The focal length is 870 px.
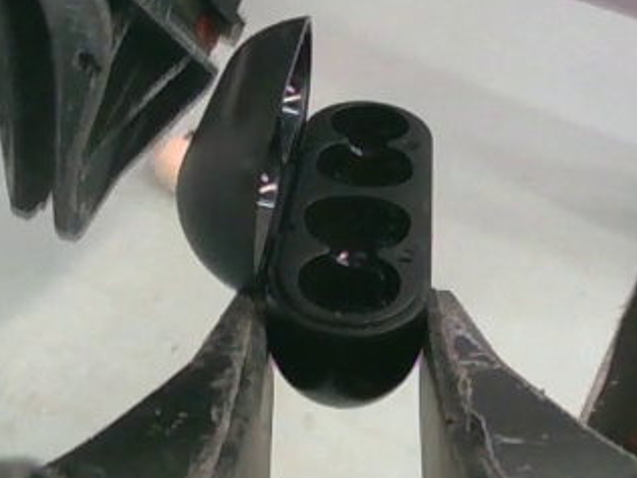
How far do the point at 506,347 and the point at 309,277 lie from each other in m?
0.294

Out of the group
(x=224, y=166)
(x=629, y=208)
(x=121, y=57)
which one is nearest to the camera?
(x=224, y=166)

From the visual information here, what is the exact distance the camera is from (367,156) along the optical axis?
0.150 metres

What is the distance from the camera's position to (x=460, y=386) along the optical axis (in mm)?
102

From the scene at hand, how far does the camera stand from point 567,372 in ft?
1.297

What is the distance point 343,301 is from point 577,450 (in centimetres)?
5.0

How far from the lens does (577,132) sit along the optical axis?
21.91 inches

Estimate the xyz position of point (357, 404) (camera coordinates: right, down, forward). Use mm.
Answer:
(6, 24, 127)

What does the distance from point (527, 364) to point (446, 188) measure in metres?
0.131

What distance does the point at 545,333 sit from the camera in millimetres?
414

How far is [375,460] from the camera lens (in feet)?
1.149

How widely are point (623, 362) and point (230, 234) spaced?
339 mm

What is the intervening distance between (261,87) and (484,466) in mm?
79

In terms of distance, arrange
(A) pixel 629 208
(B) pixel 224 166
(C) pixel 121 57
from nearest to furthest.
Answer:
(B) pixel 224 166
(C) pixel 121 57
(A) pixel 629 208

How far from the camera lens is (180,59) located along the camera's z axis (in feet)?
0.963

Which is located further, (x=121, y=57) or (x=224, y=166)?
(x=121, y=57)

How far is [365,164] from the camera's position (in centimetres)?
15.1

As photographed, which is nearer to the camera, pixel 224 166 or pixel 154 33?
pixel 224 166

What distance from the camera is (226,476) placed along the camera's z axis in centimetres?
7.9

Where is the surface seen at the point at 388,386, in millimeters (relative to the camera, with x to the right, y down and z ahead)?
(10, 21, 125)

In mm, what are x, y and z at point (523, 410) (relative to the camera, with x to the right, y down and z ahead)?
(22, 19, 94)

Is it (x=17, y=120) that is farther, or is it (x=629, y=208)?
(x=629, y=208)
